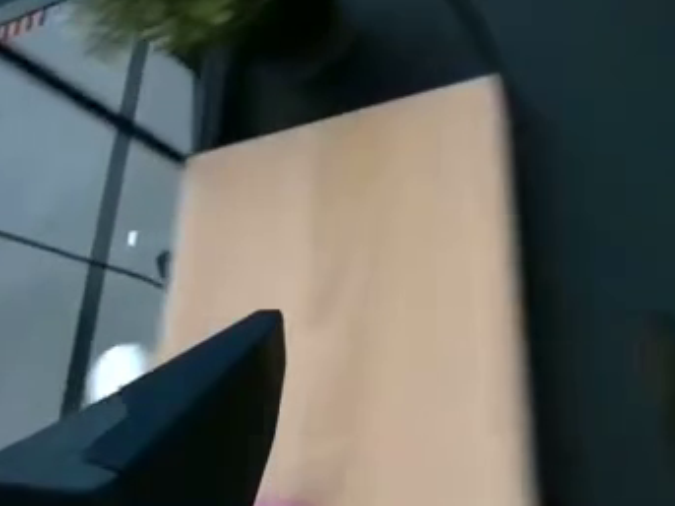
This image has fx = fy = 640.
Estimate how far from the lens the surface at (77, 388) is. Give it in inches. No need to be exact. Roughly 63 inches.
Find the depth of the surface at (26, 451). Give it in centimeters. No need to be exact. Roughly 7 centimeters.
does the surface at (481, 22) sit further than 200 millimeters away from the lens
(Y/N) Y.
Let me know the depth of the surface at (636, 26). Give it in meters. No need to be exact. Roughly 0.32 meters.
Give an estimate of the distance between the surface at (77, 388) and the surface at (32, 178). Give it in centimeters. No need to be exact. Roughly 72 centimeters.
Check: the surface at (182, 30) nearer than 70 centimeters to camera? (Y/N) Y.
